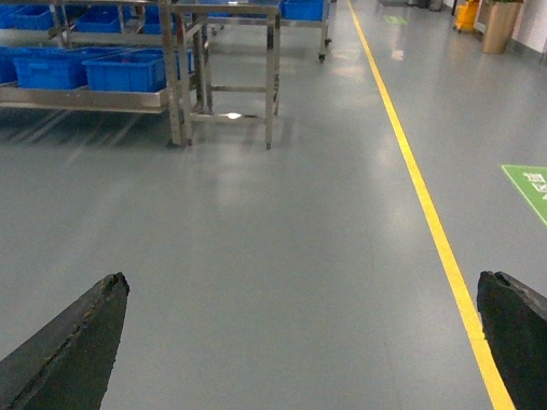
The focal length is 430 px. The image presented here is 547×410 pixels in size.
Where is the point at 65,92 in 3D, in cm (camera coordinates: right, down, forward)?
(-110.5, -60.0, 224.6)

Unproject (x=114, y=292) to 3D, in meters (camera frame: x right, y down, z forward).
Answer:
(-0.034, 0.019, 0.092)

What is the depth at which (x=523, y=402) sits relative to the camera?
3.48 inches

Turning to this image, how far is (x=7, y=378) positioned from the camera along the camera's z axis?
6.8 centimetres

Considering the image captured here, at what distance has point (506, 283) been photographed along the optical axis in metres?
0.096

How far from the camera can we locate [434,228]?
6.237ft

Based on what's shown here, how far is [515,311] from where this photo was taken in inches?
3.48

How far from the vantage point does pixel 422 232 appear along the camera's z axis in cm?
186.1

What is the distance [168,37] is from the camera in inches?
85.47

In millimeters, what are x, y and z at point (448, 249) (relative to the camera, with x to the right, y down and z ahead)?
(702, 179, 1775)

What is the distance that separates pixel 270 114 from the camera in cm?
241.5

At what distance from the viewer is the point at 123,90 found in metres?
2.235

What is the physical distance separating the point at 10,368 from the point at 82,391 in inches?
0.61
